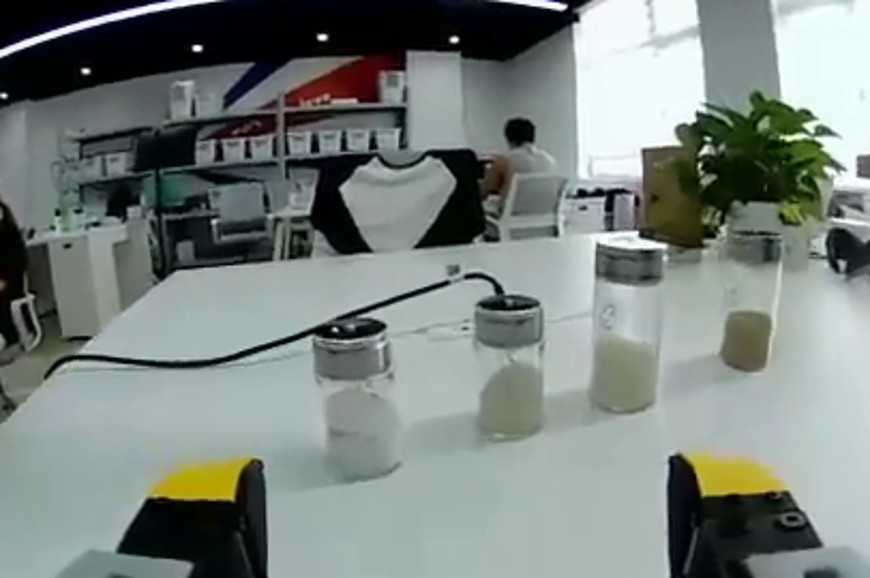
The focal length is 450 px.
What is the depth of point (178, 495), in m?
0.07
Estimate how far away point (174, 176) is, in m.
3.27
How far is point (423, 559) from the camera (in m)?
0.18
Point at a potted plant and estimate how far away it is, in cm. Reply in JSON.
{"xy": [759, 170], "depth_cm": 76.7}
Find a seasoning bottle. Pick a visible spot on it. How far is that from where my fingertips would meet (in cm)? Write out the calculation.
Where the fingertips would meet: pixel (462, 438), depth ≈ 12.4 cm
Seasoning bottle: pixel (511, 341), depth ≈ 27.1 cm
Ahead = object depth − fingertip depth = 27.1 − 12.4 = 14.7 cm
Right of the fingertips ≈ 2.7 cm
Down from the fingertips ≈ -0.4 cm
Total distance = √(ahead² + right² + down²) = √(14.7² + 2.7² + (-0.4)²) = 15.0 cm
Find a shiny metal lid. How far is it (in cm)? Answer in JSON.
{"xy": [635, 262], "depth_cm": 28.9}
